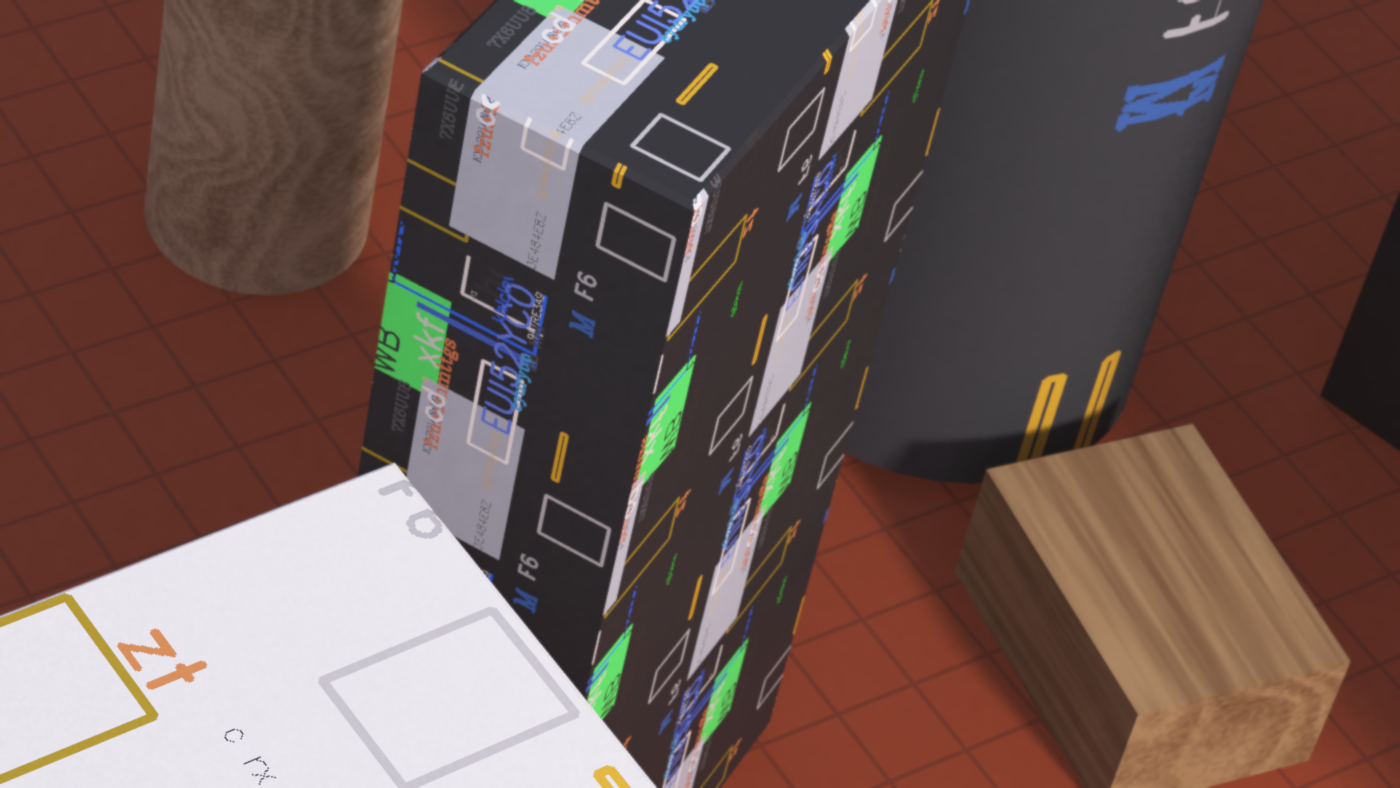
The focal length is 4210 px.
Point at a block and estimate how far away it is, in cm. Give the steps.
Position in the image: (1149, 614)
Edge pixels: (1055, 455), (1248, 775)
Span in pixels = √((1248 − 1055)² + (775 − 455)²) = 374 px
True span ≈ 6.1 cm
Distance from the camera = focal length × true span ÷ span in pixels = 4210 × 6.1 ÷ 374 = 68.7 cm
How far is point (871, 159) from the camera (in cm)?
55.9
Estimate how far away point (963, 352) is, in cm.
69.1
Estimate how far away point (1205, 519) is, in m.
0.689
